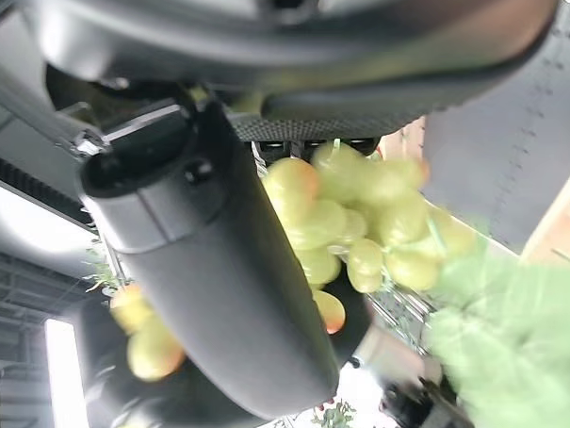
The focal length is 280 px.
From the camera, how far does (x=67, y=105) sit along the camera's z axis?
5.0cm

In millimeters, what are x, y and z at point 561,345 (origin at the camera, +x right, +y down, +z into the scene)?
(167, 79, 167)

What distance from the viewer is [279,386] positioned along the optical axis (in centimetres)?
7.7

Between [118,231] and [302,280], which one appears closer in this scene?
[118,231]

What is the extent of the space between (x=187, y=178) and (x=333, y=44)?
3.3cm

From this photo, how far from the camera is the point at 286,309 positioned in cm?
7.2

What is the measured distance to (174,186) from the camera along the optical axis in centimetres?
4.9

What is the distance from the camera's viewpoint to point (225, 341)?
0.217 feet

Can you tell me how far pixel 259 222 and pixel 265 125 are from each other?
0.097 ft

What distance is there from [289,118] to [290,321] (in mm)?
51

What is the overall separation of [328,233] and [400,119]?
0.07m

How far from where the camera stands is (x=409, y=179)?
0.13 metres

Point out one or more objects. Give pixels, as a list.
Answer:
- grapes [357, 219]

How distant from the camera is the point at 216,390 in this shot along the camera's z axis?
108mm

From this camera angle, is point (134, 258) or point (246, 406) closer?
point (134, 258)

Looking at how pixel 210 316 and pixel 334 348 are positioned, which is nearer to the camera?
pixel 210 316

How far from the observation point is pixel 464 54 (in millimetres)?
48

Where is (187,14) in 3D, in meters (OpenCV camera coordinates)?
(-0.014, -0.028, 0.041)
